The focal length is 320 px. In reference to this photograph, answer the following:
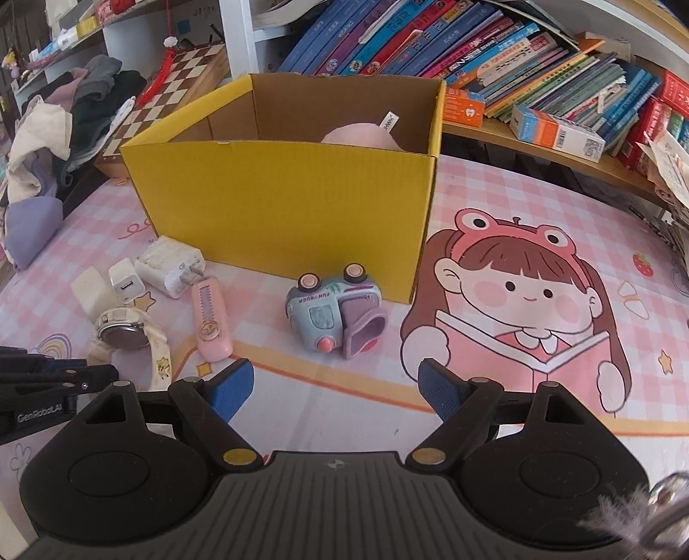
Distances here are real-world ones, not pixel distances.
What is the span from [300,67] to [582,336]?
53.8cm

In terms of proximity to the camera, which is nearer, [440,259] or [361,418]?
[361,418]

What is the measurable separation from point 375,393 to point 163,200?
8.55 inches

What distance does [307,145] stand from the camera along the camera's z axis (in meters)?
0.16

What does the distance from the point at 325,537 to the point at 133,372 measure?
0.23 meters

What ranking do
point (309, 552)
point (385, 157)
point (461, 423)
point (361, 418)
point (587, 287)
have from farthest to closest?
point (587, 287) > point (361, 418) > point (385, 157) > point (461, 423) > point (309, 552)

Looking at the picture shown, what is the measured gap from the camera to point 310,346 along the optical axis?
7.70 inches

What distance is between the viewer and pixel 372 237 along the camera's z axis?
0.20 m

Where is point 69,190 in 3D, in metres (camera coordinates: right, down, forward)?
(-0.427, -0.156, 0.367)

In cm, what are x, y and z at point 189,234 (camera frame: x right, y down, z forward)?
(-12.4, -4.5, 25.3)

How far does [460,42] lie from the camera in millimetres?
330

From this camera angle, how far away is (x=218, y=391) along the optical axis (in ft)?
0.33

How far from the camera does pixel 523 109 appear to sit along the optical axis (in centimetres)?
34.4

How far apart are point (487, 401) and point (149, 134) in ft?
0.97

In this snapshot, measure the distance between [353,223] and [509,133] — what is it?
345mm

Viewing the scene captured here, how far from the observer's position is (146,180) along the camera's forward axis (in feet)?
0.71

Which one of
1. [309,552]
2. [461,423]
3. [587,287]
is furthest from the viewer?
[587,287]

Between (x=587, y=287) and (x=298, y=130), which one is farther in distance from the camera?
(x=298, y=130)

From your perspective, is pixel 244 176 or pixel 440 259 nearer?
pixel 244 176

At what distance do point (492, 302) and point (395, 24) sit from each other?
0.41 metres

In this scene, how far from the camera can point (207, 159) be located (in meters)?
0.18

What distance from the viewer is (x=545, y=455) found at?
4.8cm

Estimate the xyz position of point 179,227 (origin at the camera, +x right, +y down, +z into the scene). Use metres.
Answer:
(-0.133, -0.051, 0.250)
